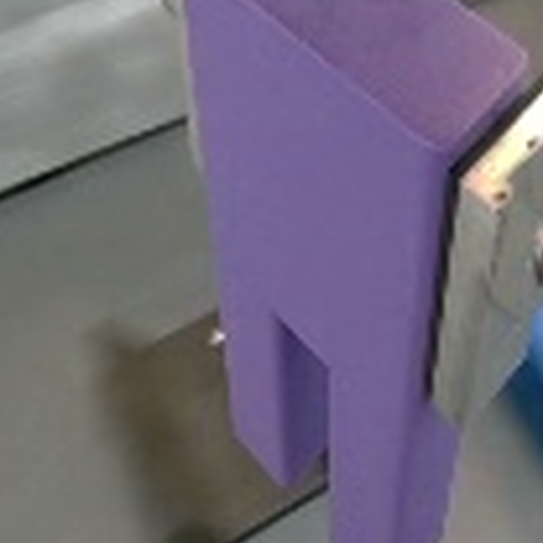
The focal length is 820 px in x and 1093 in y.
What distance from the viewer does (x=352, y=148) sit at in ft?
0.386

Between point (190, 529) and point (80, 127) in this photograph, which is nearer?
point (190, 529)

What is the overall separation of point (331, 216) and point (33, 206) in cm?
49.7

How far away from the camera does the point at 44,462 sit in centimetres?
46.8

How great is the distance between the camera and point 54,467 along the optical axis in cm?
46.5

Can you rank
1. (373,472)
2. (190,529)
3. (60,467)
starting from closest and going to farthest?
(373,472)
(190,529)
(60,467)

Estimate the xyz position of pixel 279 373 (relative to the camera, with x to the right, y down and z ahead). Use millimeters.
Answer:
(2, 16, 165)

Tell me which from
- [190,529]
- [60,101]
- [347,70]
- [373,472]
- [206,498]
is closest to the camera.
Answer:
[347,70]

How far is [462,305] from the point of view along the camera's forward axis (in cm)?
11.5

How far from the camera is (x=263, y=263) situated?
0.149 metres

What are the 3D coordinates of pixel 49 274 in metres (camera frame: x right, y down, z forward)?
(-0.147, 0.002, 0.553)

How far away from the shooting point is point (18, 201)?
59.6cm

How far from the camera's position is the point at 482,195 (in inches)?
4.06

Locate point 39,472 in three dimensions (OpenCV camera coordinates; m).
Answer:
(-0.132, 0.087, 0.464)

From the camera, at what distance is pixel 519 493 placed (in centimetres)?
42.9

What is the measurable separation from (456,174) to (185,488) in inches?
13.20

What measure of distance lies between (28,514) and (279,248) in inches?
13.81

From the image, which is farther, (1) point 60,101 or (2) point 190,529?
(1) point 60,101

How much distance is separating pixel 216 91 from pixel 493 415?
0.357m

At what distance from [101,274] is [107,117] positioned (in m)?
0.108

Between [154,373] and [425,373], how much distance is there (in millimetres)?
364

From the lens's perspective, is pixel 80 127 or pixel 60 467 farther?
pixel 80 127

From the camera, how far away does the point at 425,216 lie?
11.1 cm
